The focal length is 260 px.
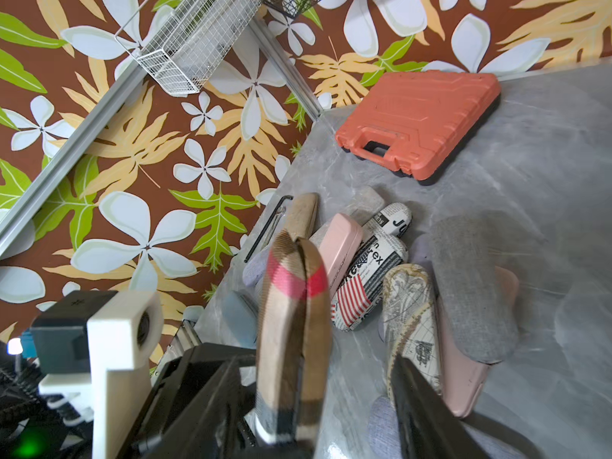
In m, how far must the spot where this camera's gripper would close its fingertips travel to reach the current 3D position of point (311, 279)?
0.038

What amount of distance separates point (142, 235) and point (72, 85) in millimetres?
305

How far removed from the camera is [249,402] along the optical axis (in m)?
0.205

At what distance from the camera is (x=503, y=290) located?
0.263 metres

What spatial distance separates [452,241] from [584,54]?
1.242ft

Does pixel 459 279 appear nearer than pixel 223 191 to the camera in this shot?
Yes

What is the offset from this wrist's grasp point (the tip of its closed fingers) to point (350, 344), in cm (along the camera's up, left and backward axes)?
(-11.6, -6.8, -30.4)

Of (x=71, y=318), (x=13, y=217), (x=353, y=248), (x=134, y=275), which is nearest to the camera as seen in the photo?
(x=71, y=318)

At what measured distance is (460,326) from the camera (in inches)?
10.41

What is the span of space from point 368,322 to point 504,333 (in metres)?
0.186

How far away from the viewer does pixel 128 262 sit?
62.1cm

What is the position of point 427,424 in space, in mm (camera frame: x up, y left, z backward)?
(-50, -34, -71)

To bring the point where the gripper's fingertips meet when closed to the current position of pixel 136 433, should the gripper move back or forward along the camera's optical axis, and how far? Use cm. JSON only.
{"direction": "forward", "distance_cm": 6.1}

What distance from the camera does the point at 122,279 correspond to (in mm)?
619

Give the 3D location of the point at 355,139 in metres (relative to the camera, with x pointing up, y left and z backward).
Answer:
(0.178, -0.106, -0.543)

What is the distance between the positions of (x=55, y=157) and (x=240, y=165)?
385 millimetres

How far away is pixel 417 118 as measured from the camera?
45.8 centimetres

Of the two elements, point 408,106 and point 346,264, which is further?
point 408,106

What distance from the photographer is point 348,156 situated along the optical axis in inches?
24.54

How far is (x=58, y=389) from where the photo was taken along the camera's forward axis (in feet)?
0.425

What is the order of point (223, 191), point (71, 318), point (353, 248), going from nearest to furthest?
point (71, 318), point (353, 248), point (223, 191)

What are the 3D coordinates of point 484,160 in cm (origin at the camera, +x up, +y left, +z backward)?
(10.2, -28.3, -40.4)

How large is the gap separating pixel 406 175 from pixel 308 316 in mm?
409

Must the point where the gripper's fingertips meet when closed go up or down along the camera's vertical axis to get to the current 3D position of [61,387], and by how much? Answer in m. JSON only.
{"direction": "down", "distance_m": 0.023}

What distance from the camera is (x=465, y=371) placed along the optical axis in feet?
0.897

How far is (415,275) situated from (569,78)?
379 millimetres

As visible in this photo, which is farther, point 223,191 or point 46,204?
point 223,191
